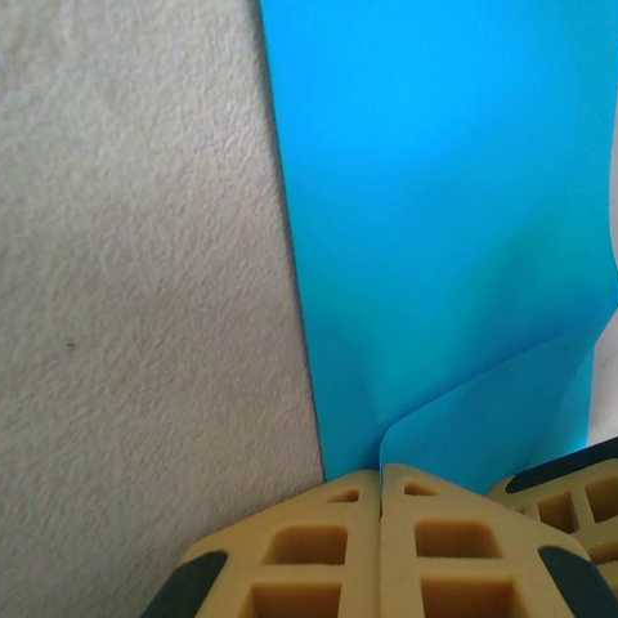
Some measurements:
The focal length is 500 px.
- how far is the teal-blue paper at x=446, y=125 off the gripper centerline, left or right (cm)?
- Right by 1.2 cm.
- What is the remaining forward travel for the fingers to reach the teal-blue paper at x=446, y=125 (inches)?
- 0.9 in.
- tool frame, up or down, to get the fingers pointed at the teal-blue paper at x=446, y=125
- Up.
